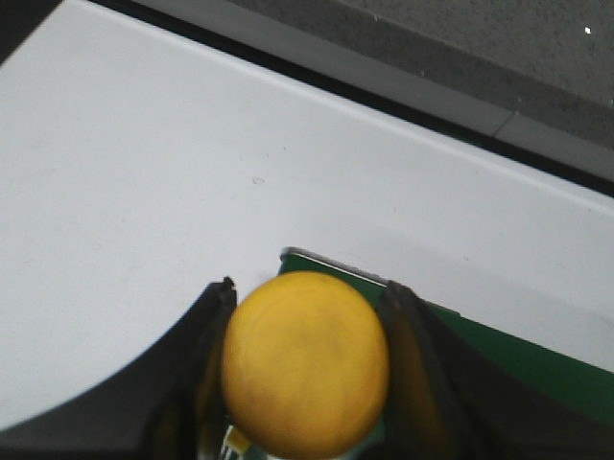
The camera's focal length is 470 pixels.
Q1. Which one is deeper in the image, pixel [32, 150] or pixel [112, 377]?
A1. pixel [32, 150]

Q2. Which has the lower depth value, pixel [331, 159] or pixel [238, 351]?
A2. pixel [238, 351]

Q3. In this picture, how far from the camera is pixel [63, 44]?
A3. roughly 40.2 centimetres

Q4. Is pixel [335, 94] more remote from the camera than pixel [2, 289]? Return a boolean.
A4. true

